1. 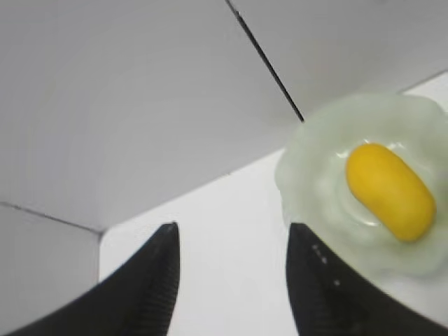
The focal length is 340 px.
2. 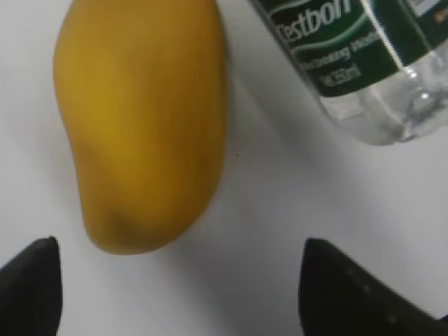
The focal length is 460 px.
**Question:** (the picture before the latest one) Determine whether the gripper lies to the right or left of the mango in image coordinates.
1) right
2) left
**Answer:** 2)

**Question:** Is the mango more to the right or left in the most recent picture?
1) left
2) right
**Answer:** 1)

